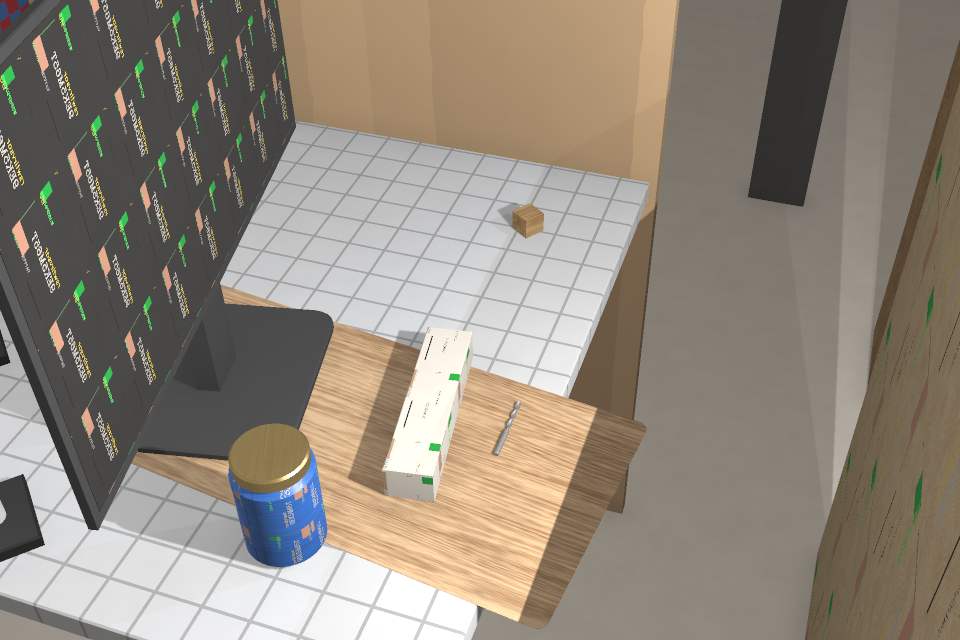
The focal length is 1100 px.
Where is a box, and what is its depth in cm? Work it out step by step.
Pixel: (428, 415)
Edge pixels: (402, 406), (455, 420)
Size in pixels = √((455 - 402)² + (420 - 406)²) = 55 px
Real size ≈ 5.3 cm
Distance from the camera = focal length × real size / size in pixels = 1100 × 5.3 / 55 = 106.0 cm
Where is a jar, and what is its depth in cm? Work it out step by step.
Pixel: (277, 495)
Edge pixels: (261, 425), (295, 564)
Size in pixels = √((295 - 261)² + (564 - 425)²) = 143 px
Real size ≈ 12.7 cm
Distance from the camera = focal length × real size / size in pixels = 1100 × 12.7 / 143 = 97.7 cm
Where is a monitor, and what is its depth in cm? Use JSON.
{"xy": [145, 229], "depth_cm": 88.6}
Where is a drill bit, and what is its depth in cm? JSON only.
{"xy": [506, 430], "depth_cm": 107.8}
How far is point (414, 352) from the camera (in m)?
1.173
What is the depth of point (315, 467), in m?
0.928
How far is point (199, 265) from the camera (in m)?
1.009
